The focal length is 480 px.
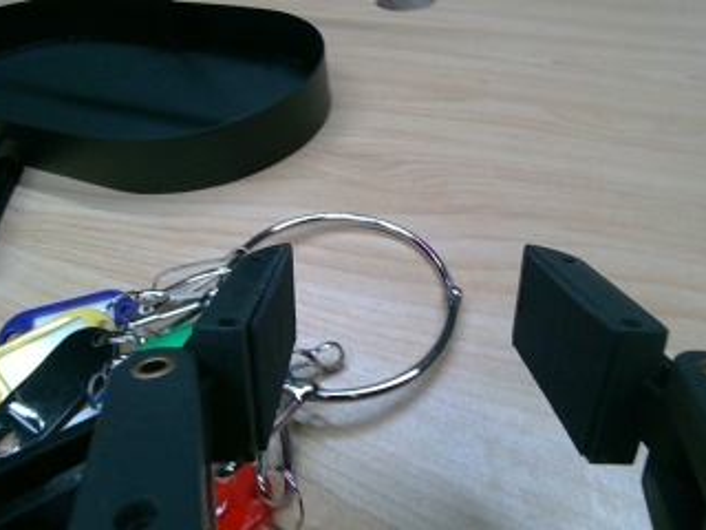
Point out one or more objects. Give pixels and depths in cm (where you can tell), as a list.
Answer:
- ring [369, 303]
- tags [43, 354]: 15.9 cm

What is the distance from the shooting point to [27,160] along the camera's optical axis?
0.823 feet

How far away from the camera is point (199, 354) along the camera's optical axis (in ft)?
0.243

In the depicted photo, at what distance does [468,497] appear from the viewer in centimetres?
12.6

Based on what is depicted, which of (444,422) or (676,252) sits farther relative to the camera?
(676,252)

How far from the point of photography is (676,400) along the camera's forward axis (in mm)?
66

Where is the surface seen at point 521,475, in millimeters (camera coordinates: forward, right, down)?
(129, 46, 58)

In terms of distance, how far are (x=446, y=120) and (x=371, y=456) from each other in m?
0.185

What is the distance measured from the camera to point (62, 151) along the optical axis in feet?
0.757

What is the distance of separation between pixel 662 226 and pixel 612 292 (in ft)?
0.450

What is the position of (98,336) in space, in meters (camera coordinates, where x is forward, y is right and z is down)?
(0.161, -0.085, 0.024)

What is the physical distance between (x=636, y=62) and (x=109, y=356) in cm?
32.4

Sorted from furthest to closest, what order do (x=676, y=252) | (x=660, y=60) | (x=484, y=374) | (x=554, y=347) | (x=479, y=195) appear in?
(x=660, y=60)
(x=479, y=195)
(x=676, y=252)
(x=484, y=374)
(x=554, y=347)

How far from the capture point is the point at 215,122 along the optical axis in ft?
0.898

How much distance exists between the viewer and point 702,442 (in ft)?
0.188

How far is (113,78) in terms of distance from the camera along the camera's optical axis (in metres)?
0.324

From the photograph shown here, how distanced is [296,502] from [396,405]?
3.9 centimetres

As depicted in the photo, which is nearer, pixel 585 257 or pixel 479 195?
pixel 585 257
